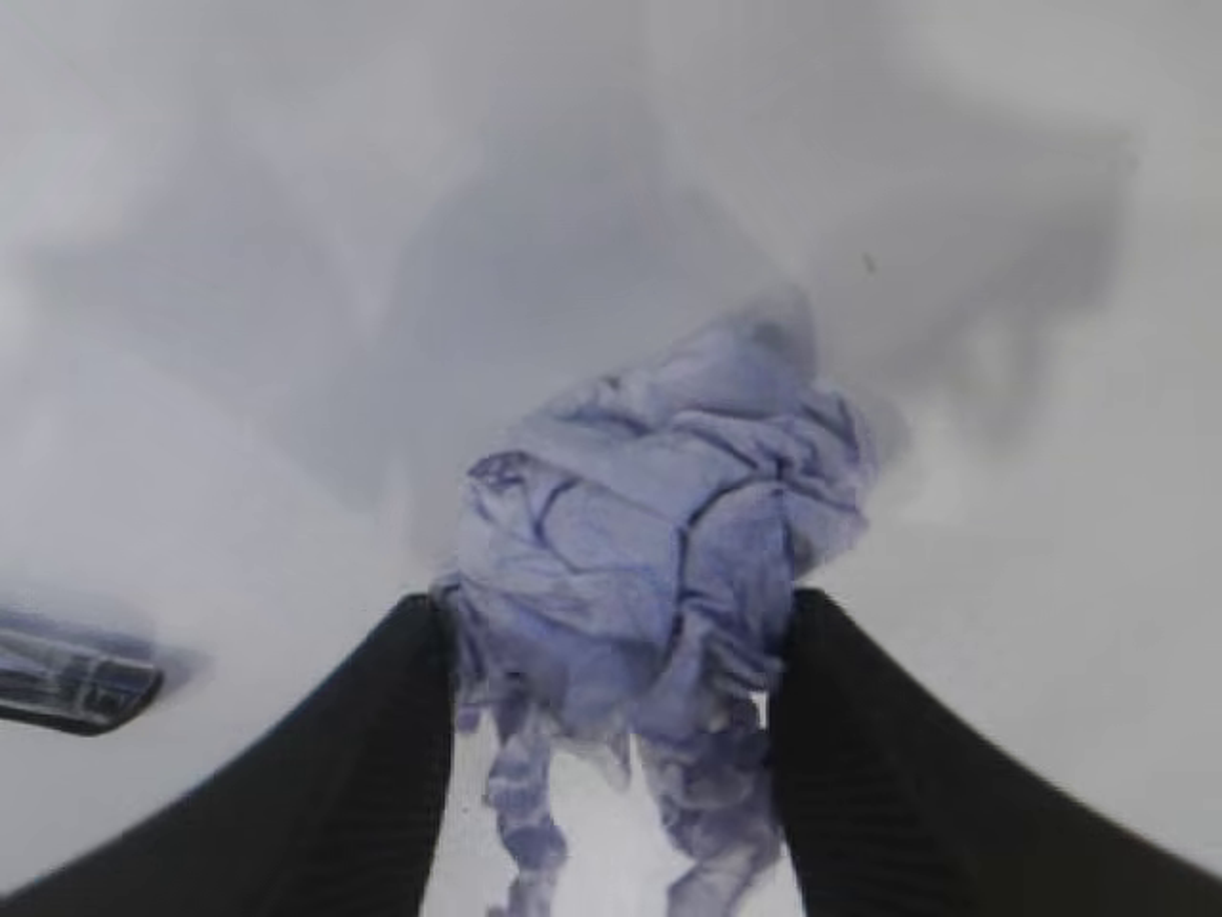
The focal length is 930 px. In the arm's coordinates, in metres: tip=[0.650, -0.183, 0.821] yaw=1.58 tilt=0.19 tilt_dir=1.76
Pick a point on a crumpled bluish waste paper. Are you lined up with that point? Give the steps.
Crumpled bluish waste paper: at (650, 545)
Where the gripper would land: (605, 619)
Gap right in the picture ≈ 0.003 m
Gap up in the picture ≈ 0.016 m
Picture right, in the arm's axes = (cos(yaw), sin(yaw)) = (cos(1.58), sin(1.58)) = (-0.009, 1.000)
Picture up, in the arm's axes = (-sin(yaw), cos(yaw)) = (-1.000, -0.009)
Move = gap right * picture right + gap up * picture up = 0.003 * (-0.009, 1.000) + 0.016 * (-1.000, -0.009) = (-0.016, 0.003) m
Target = tip + move = (0.650, -0.183) + (-0.016, 0.003) = (0.634, -0.180) m
Distance to move = sqrt((-0.016)^2 + 0.003^2) = 0.016 m
Lined up (within 0.02 m)? 0.016 < 0.02, so yes
